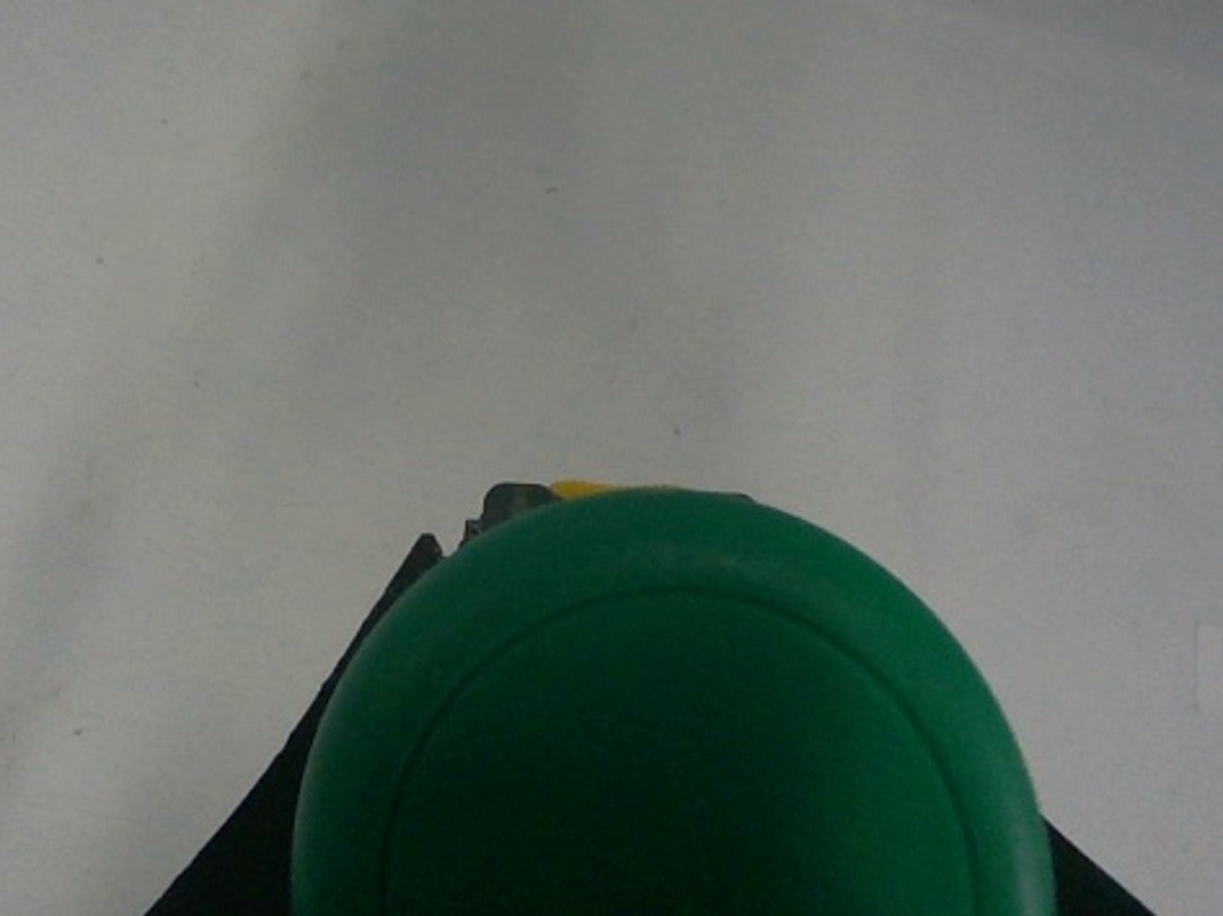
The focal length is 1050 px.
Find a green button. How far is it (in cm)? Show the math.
Position in the image: (670, 733)
Edge pixels: (321, 712), (1001, 712)
Size in the image = 1001 - 321 = 680 px
True size ≈ 4.2 cm
Distance = focal length × true size / size in the image = 1050 × 4.2 / 680 = 6.5 cm
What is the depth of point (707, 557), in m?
0.064
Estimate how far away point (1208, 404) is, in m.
0.239
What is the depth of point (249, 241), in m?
0.226
